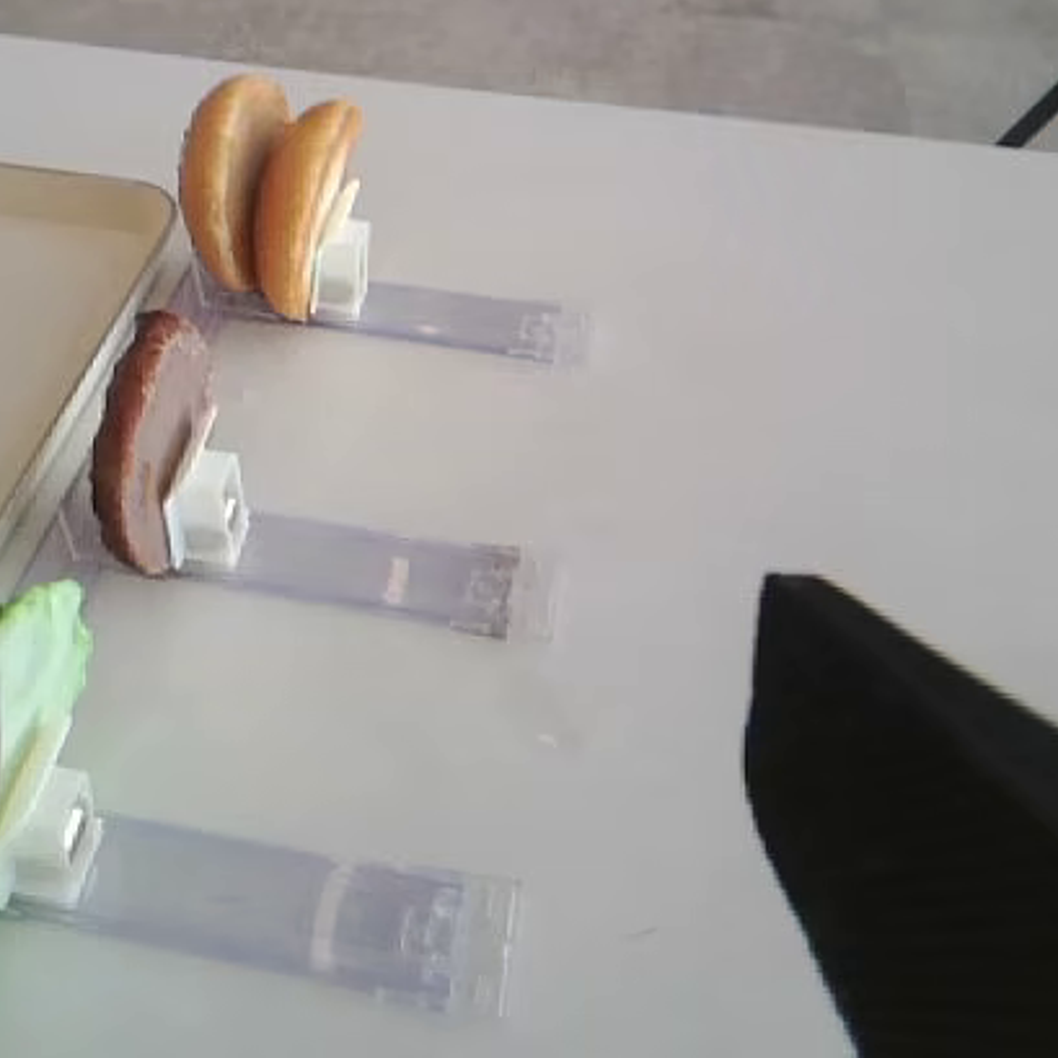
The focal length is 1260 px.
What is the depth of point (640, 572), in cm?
45.9
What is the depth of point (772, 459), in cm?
50.2
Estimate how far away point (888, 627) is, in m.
0.104
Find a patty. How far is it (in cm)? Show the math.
Location: (153, 446)
Endpoints: (120, 558), (183, 316)
Apparent size = √((183 - 120)² + (558 - 316)²) = 250 px
True size ≈ 8.3 cm
Depth = focal length × true size / apparent size = 1260 × 8.3 / 250 = 41.8 cm
